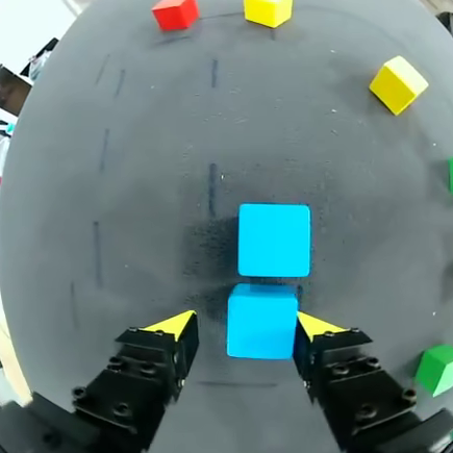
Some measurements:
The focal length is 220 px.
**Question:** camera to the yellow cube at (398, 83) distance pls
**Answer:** 0.091 metres

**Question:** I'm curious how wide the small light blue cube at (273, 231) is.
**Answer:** 0.029 metres

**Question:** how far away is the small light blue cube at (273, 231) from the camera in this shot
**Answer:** 0.089 metres

